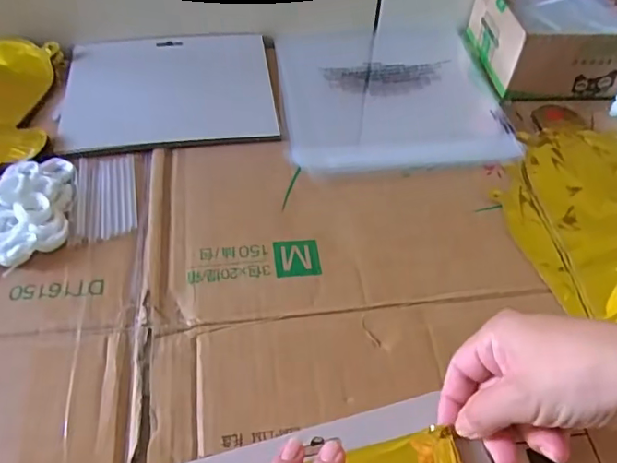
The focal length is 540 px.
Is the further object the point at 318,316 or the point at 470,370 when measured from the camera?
the point at 318,316

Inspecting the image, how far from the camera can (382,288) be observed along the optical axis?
396 mm

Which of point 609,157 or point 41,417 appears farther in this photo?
point 609,157

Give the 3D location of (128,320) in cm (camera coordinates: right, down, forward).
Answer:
(-12.4, 6.1, 37.3)

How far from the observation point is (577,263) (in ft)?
1.354

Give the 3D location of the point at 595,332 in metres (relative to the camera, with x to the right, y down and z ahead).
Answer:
(0.141, 0.050, 0.267)

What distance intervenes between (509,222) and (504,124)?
0.123m

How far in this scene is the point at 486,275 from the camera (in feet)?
1.322

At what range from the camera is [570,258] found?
0.416 m

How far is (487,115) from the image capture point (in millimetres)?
523

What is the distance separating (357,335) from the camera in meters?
0.371

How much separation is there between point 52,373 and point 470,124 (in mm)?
407

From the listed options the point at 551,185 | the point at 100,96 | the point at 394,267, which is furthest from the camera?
the point at 100,96

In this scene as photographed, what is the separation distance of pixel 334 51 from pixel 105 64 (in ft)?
0.785

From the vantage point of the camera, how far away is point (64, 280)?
0.394 meters

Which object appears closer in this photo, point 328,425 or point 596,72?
point 328,425

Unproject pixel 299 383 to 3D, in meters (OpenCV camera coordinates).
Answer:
(-0.006, 0.098, 0.349)

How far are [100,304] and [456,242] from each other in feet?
0.887

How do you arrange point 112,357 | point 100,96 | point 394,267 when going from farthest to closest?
point 100,96
point 394,267
point 112,357

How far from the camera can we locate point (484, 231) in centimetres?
43.1

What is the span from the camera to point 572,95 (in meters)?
0.541

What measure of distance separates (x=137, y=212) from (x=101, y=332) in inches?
4.26

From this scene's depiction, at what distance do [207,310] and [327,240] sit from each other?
0.108 metres
